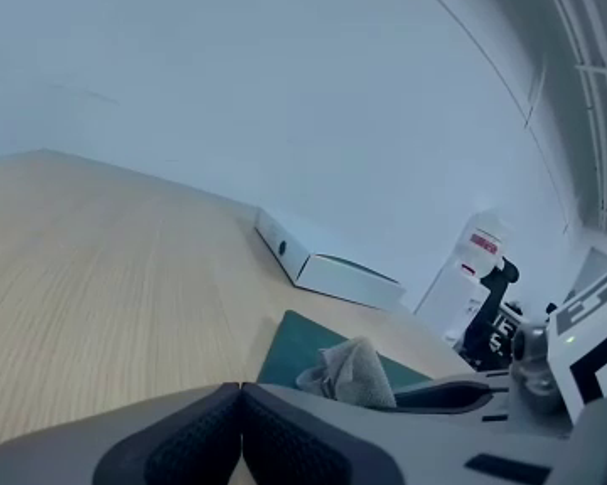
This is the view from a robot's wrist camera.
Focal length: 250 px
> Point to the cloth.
x=351, y=371
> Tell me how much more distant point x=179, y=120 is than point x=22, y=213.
559 mm
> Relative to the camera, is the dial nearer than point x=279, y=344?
This photo doesn't show any dial.
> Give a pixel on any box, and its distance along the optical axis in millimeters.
x=326, y=266, 412 mm
